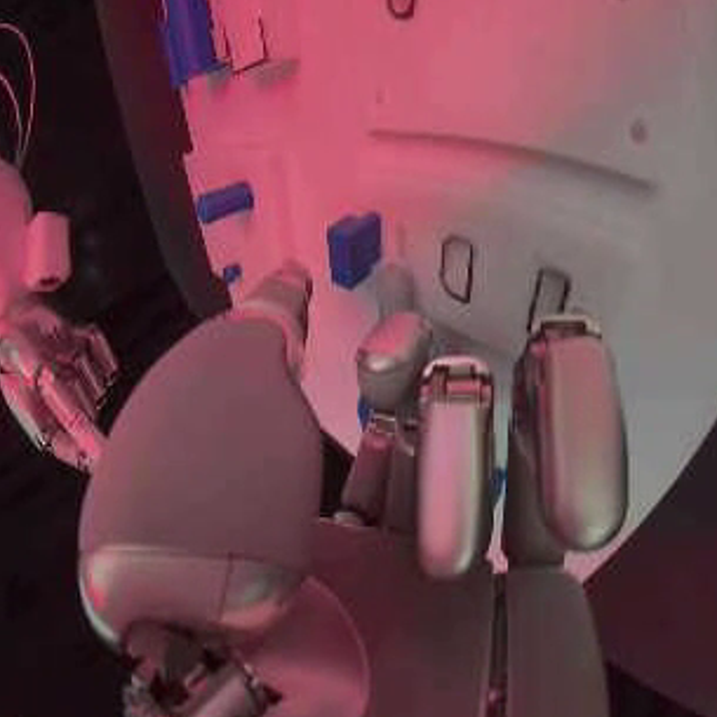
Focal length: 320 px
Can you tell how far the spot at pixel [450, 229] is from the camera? 12.0 centimeters
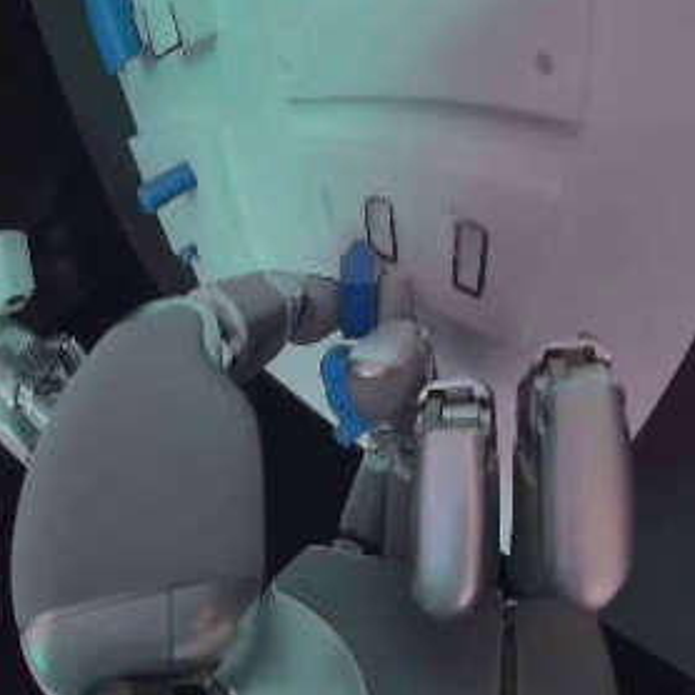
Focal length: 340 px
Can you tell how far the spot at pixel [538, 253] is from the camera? 9.4 centimeters
